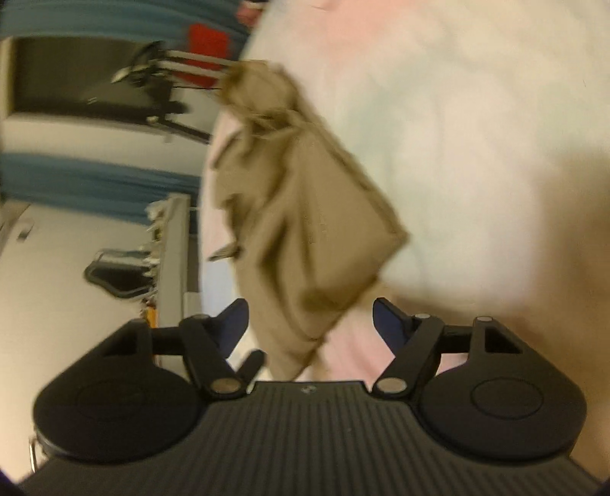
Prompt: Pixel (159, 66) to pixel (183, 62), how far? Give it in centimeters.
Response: It comes to 17.5 centimeters.

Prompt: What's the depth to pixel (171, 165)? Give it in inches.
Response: 73.8 inches, roughly.

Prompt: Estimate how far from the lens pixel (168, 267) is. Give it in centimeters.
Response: That's 146.3 centimeters.

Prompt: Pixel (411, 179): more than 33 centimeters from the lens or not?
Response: No.

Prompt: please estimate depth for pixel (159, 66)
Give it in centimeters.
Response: 89.2 centimeters from the camera.

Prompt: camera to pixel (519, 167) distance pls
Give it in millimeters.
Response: It's roughly 106 millimeters from the lens.

